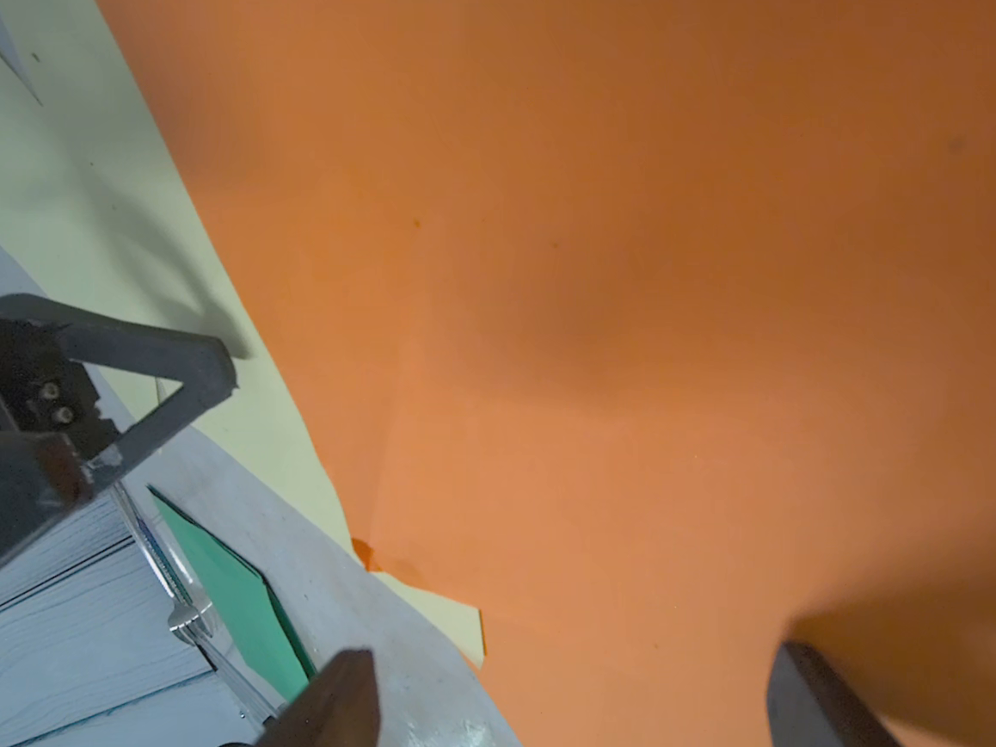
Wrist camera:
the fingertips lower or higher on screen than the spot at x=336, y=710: Higher.
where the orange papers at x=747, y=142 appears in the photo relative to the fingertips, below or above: Above.
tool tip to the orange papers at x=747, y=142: 0.079 meters.
